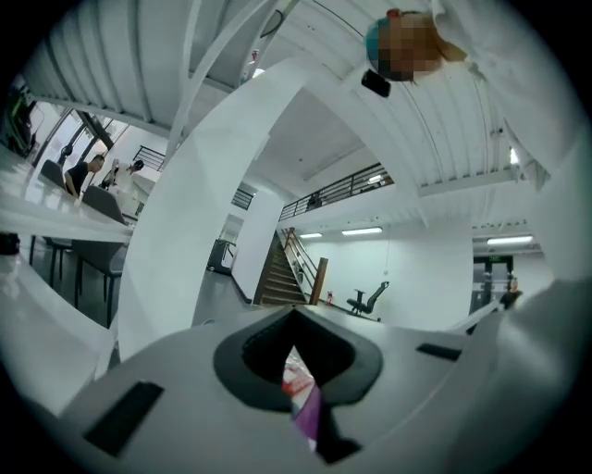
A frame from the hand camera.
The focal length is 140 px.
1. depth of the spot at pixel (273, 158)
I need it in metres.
It's roughly 5.39 meters from the lens.
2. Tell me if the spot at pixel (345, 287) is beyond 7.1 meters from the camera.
no
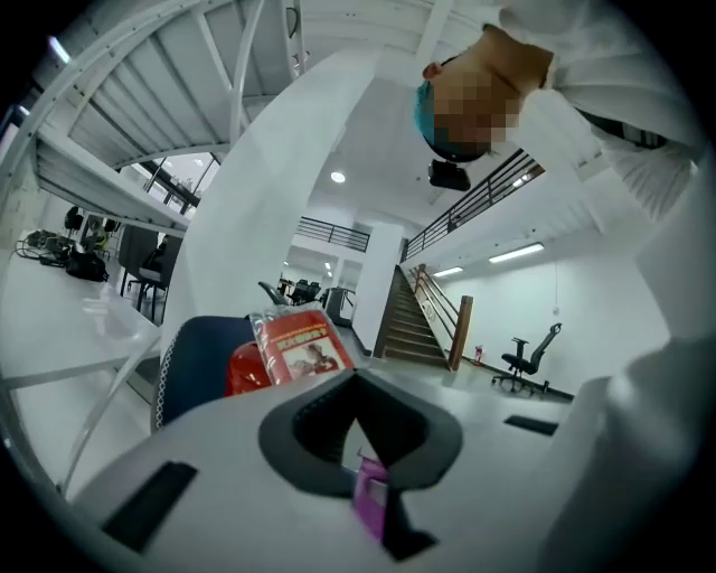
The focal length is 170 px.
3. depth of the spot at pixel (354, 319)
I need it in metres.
It's roughly 4.08 meters from the lens.
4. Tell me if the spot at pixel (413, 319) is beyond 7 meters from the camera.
no
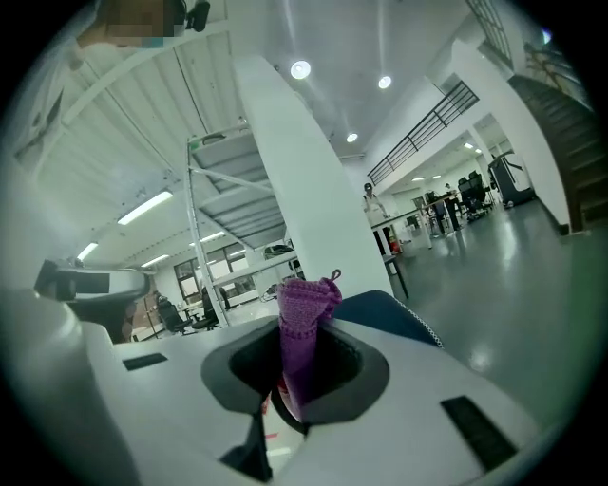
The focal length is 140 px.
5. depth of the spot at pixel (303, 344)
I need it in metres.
It's roughly 0.08 meters from the lens.
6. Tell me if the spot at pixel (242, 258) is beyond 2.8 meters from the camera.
yes
